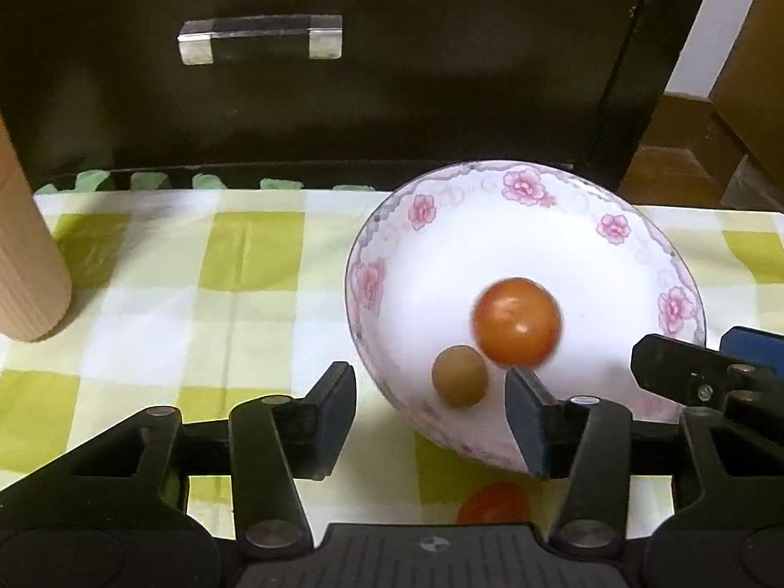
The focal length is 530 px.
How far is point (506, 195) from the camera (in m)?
0.316
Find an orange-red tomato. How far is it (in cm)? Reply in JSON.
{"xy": [516, 321], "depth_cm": 25.1}
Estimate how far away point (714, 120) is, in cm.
87.6
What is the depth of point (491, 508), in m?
0.196
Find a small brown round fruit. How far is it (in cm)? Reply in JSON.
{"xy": [459, 376], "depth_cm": 23.8}
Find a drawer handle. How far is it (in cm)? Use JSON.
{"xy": [261, 39], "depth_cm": 26.2}
